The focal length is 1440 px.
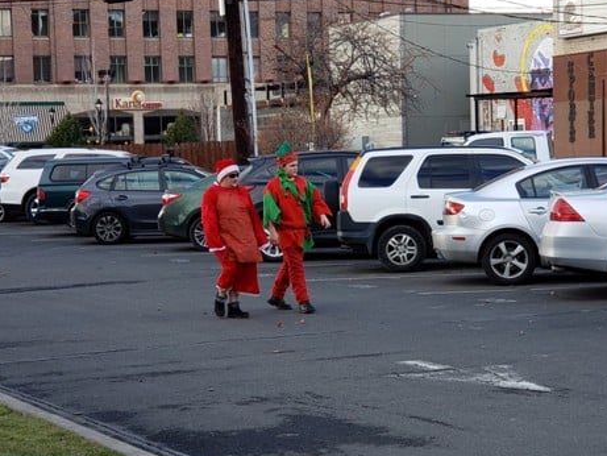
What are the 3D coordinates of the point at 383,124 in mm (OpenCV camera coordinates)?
(3848, -4953, 69066)

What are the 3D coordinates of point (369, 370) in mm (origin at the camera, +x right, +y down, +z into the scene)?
(528, 1146, 11553)

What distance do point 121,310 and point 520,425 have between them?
817 cm

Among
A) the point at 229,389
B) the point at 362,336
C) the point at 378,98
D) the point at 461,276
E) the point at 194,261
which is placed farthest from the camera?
the point at 378,98

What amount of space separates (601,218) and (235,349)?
17.0 feet

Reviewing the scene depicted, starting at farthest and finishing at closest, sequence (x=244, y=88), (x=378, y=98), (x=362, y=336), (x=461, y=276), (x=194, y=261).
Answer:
(x=378, y=98) → (x=244, y=88) → (x=194, y=261) → (x=461, y=276) → (x=362, y=336)

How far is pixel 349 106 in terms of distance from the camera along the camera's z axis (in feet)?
212

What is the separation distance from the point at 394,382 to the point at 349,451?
2.47m

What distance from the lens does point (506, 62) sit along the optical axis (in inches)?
2439

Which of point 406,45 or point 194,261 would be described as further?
point 406,45

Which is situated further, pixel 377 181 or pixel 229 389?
pixel 377 181

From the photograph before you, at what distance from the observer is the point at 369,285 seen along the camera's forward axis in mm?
18855

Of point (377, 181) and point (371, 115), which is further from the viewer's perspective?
point (371, 115)

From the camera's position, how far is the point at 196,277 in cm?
2073

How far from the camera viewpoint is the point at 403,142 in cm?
6776

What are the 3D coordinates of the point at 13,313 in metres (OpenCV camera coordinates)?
(-3.35, 0.98, 16.60)

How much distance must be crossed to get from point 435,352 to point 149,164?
1736 centimetres

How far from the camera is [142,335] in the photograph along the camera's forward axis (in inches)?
559

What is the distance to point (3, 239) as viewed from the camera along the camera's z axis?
30.5 meters

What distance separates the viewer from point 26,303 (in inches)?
693

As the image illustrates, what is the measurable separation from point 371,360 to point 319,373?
77cm

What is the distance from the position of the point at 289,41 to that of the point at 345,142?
8.39 metres

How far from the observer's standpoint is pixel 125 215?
28363mm
